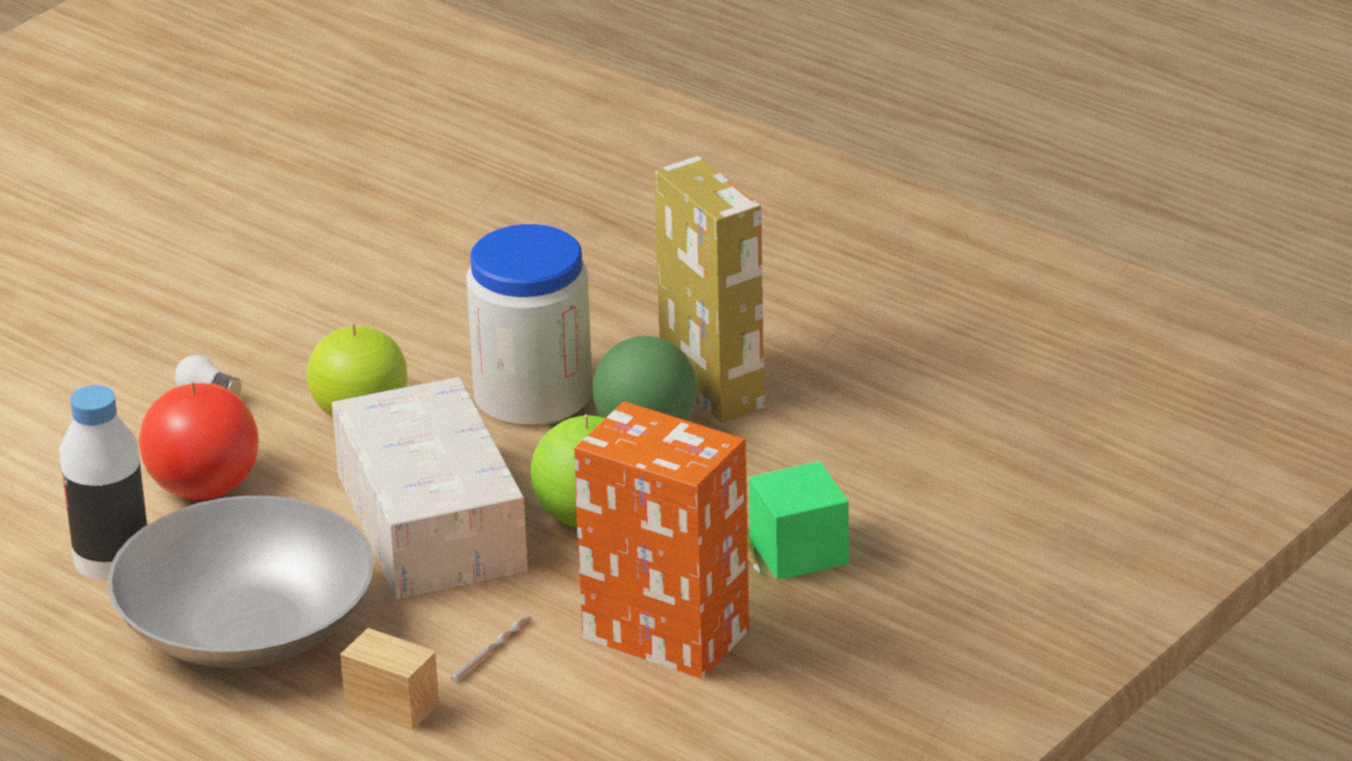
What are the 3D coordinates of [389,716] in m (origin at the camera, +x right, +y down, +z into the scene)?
(-0.185, 0.217, 2.660)

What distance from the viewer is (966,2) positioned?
4926mm

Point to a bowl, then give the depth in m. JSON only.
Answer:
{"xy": [240, 579], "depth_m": 2.791}

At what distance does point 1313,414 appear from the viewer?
293.5 cm

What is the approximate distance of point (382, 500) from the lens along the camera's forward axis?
2764 millimetres

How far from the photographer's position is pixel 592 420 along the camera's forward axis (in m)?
2.82

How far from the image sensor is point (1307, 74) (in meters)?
4.76

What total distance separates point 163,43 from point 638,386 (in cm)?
74.8

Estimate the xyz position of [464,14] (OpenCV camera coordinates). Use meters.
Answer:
(-0.179, -0.309, 3.474)

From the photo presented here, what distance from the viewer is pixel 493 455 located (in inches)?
110.46

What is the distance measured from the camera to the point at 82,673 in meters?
2.71

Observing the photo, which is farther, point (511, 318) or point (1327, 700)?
point (1327, 700)

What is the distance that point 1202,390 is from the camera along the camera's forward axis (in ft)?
9.73

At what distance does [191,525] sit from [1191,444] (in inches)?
27.73

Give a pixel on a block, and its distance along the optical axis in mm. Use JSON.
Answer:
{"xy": [389, 679], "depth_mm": 2642}

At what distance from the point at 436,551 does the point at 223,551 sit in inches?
5.91

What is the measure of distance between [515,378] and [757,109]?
1.84 meters

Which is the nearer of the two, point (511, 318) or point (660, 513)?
point (660, 513)

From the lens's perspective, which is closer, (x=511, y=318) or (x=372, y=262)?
(x=511, y=318)
